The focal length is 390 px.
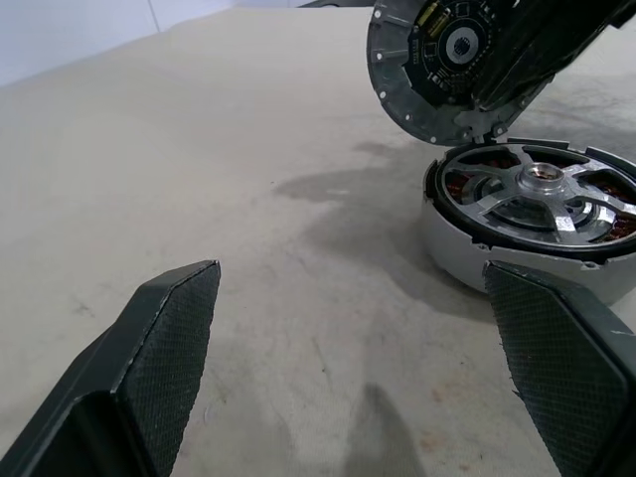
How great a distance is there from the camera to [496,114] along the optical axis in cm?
17.6

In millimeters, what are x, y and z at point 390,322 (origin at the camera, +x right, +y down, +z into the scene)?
(29, 31, 149)

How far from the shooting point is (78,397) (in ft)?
0.184

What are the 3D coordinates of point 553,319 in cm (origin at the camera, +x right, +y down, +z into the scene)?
(4.6, 1.5, 7.4)

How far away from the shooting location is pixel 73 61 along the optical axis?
52.2 cm

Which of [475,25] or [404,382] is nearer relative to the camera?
[404,382]

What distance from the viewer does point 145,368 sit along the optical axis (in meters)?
0.064

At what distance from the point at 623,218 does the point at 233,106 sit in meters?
0.286

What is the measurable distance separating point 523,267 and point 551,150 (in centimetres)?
11.0

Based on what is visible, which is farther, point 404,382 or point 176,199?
point 176,199

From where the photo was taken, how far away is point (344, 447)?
11.6 cm

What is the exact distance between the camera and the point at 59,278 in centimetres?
18.7

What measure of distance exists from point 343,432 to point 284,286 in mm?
67

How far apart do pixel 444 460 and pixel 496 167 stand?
12.5cm

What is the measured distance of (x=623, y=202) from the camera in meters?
0.149

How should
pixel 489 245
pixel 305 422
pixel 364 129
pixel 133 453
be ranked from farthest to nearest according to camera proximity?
pixel 364 129 > pixel 489 245 > pixel 305 422 > pixel 133 453

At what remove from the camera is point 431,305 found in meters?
0.152

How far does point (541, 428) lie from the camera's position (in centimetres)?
7.6

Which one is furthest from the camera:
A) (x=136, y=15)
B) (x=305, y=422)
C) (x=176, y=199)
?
(x=136, y=15)

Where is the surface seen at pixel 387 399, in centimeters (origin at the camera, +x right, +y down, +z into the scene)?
(2.3, 5.1, 12.6)

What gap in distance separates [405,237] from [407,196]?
3.3cm

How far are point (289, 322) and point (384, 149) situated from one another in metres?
0.144
